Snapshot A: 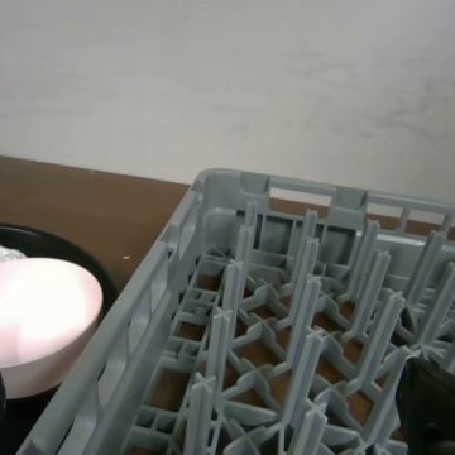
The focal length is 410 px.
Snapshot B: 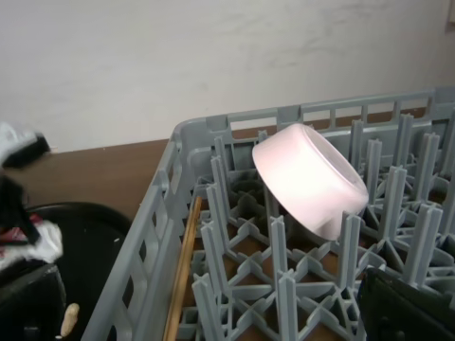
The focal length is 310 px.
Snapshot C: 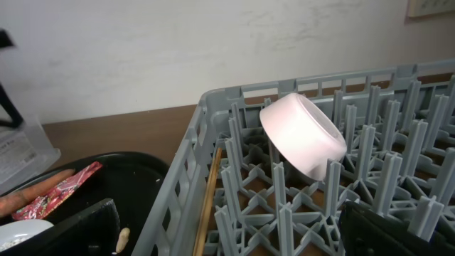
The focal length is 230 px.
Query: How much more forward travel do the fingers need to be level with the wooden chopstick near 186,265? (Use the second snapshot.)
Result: 0.16 m.
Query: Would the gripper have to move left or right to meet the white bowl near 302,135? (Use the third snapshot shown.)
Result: Right.
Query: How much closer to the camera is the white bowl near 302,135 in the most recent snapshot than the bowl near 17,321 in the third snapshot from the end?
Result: 0.08 m.
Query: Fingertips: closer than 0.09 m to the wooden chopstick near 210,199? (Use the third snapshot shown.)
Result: No.
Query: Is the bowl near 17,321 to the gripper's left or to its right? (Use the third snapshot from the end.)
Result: Left.
